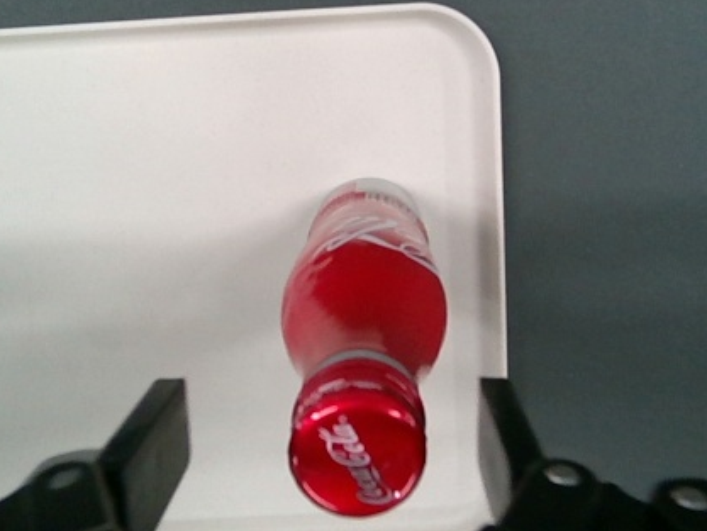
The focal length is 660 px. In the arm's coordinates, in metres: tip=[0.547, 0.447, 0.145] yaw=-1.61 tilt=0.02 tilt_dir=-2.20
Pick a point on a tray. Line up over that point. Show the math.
Tray: at (72, 211)
Spot straight below the gripper: (324, 403)
Offset right in the picture ≈ -0.129 m
Offset up in the picture ≈ 0.019 m
Picture right, in the arm's axes = (cos(yaw), sin(yaw)) = (cos(-1.61), sin(-1.61)) = (-0.039, -0.999)
Picture up, in the arm's axes = (-sin(yaw), cos(yaw)) = (0.999, -0.039)
Move = offset right · picture right + offset up · picture up = -0.129 · (-0.039, -0.999) + 0.019 · (0.999, -0.039) = (0.024, 0.128) m
Goal = tip + move = (0.547, 0.447) + (0.024, 0.128) = (0.571, 0.575) m
Length of the move = √(0.024² + 0.128²) = 0.130 m
Already lined up (within 0.02 m)? 0.130 ≥ 0.02, so no
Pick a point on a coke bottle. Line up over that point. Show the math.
Coke bottle: at (361, 321)
Spot straight below the gripper: (324, 403)
Offset right in the picture ≈ 0.009 m
Offset up in the picture ≈ 0.014 m
Picture right, in the arm's axes = (cos(yaw), sin(yaw)) = (cos(-1.61), sin(-1.61)) = (-0.039, -0.999)
Picture up, in the arm's axes = (-sin(yaw), cos(yaw)) = (0.999, -0.039)
Move = offset right · picture right + offset up · picture up = 0.009 · (-0.039, -0.999) + 0.014 · (0.999, -0.039) = (0.014, -0.010) m
Goal = tip + move = (0.547, 0.447) + (0.014, -0.010) = (0.561, 0.437) m
Length of the move = √(0.014² + (-0.010)²) = 0.017 m
Already lined up (within 0.02 m)? 0.017 < 0.02, so yes
